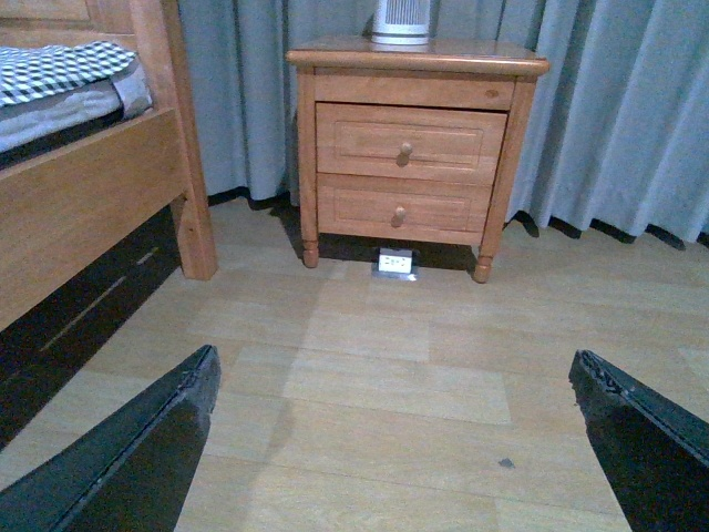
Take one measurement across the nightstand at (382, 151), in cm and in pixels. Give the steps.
Physical span: about 43.3 cm
Endpoints: (299, 144), (516, 164)
Span in the image = sqrt((516 - 299)^2 + (164 - 144)^2) = 218 px
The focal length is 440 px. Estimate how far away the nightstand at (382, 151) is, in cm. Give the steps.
Distance = focal length * physical span / span in the image = 440 * 43.3 / 218 = 87.4 cm
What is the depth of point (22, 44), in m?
0.779
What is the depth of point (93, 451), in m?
0.067
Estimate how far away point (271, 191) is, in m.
1.267
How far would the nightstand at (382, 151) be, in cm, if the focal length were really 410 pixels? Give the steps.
Distance = focal length * physical span / span in the image = 410 * 43.3 / 218 = 81.4 cm
